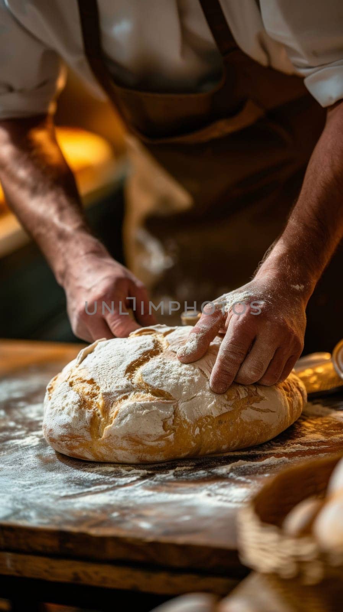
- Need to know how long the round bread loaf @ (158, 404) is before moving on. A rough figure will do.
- About 32 centimetres
